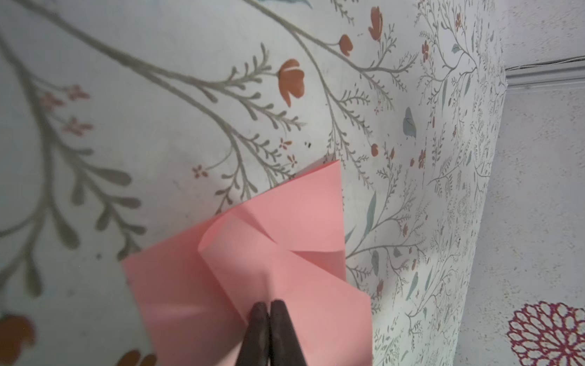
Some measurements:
[request] Taking 120cm as the threshold, is the spot at pixel (524,39) beyond it from the camera?
[reply] No.
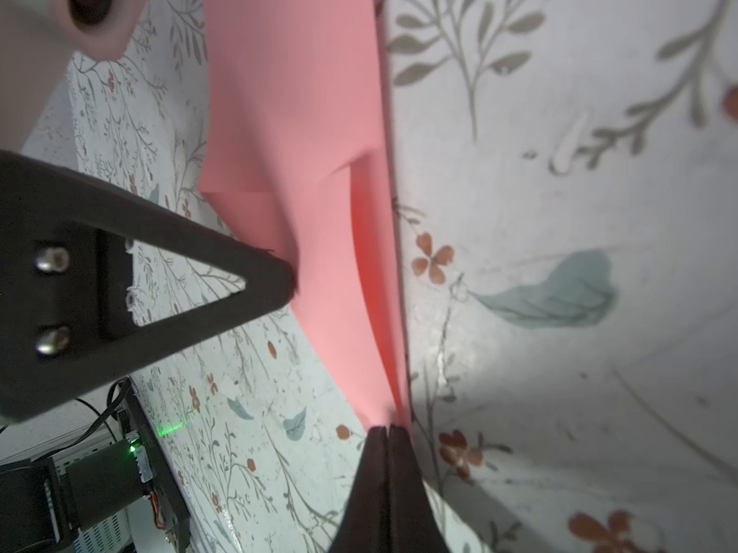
[request] Taking 10cm as the threshold, is the spot at pixel (491,320) beyond it from the camera?
[reply] No.
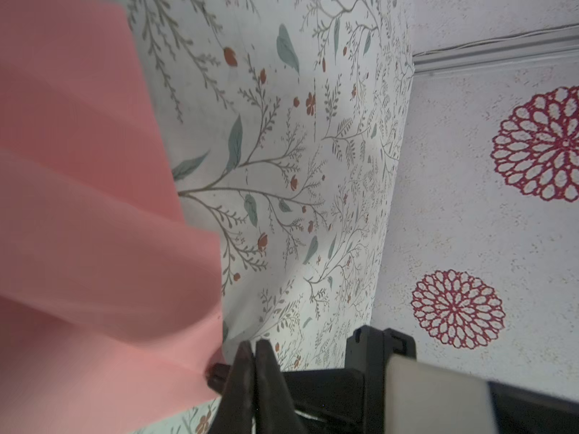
[request] Taking 10cm as the threshold, is the spot at pixel (262,157) beyond it from the camera?
[reply] Yes.
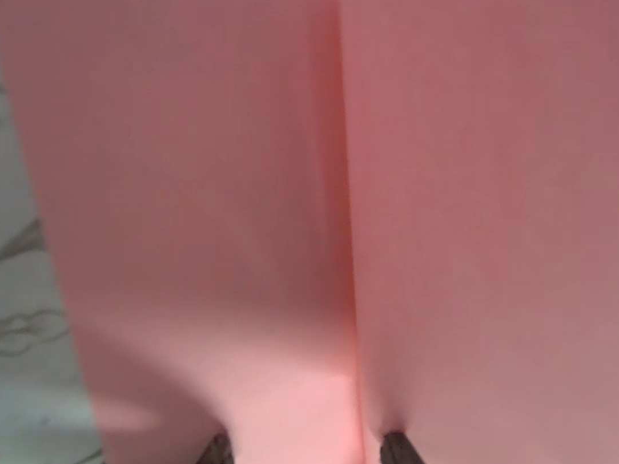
[request] Taking 7cm as the threshold, is the spot at pixel (48,174) beyond it from the camera?
[reply] No.
